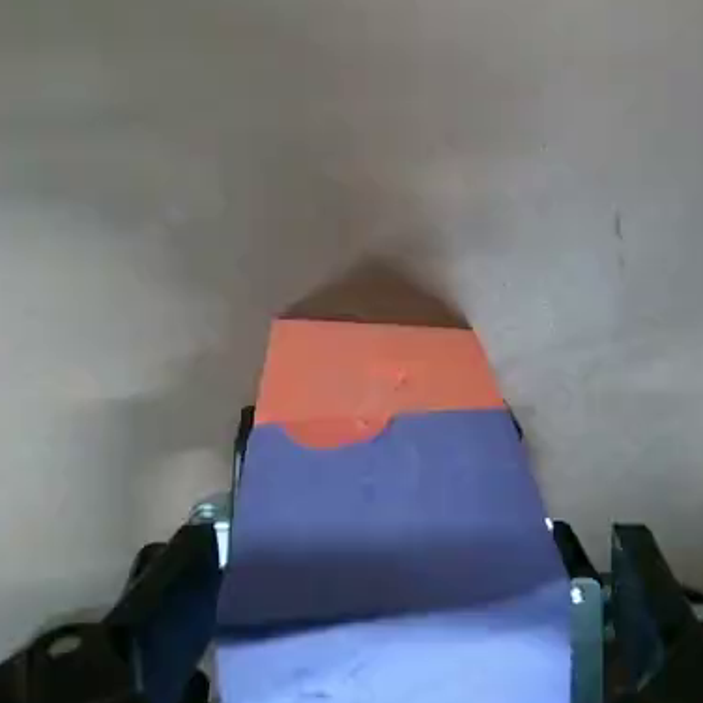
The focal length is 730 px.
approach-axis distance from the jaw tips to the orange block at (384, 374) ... 4.1 centimetres
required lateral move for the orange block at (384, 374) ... Left
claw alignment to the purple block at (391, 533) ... Left 0.4 centimetres, up 1.0 centimetres
